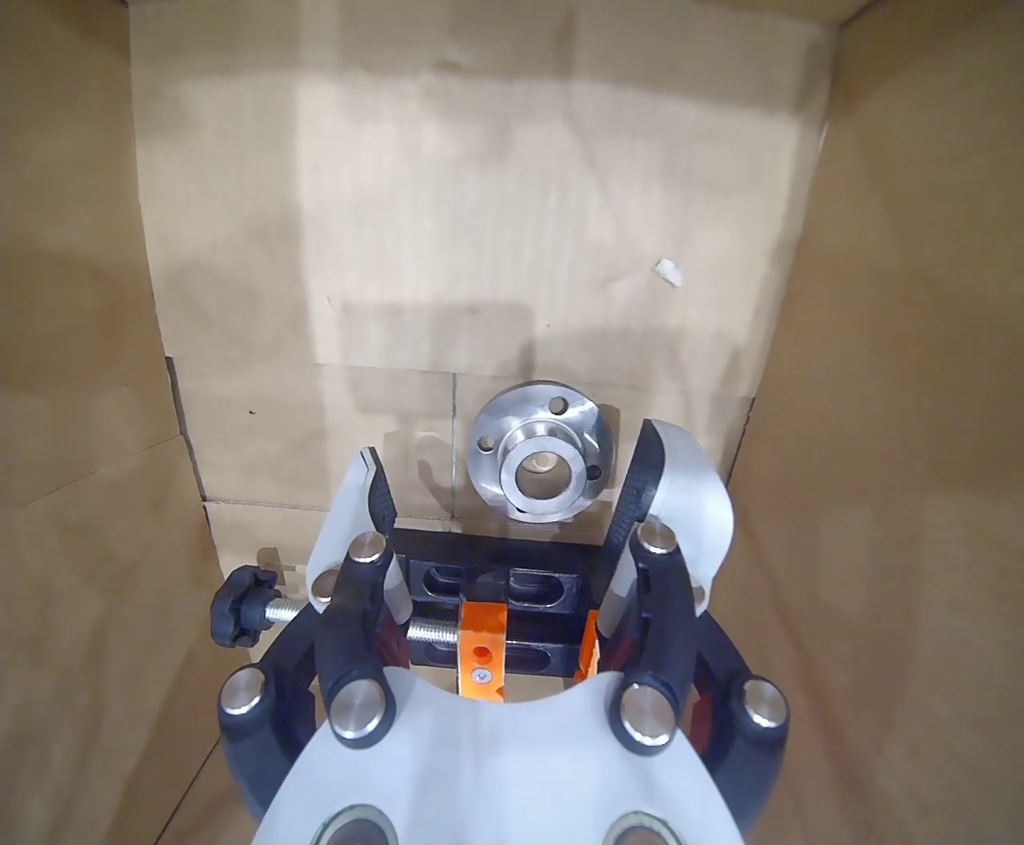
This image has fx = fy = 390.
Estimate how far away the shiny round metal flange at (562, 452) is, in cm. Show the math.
Actual span ≈ 5.4 cm
Endpoints: (467, 452), (614, 452)
Span in pixels = 614 − 467 = 147 px
Depth = focal length × actual span / span in pixels = 390 × 5.4 / 147 = 14.3 cm
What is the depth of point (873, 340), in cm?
9.0
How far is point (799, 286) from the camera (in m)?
0.119
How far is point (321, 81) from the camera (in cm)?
11.0
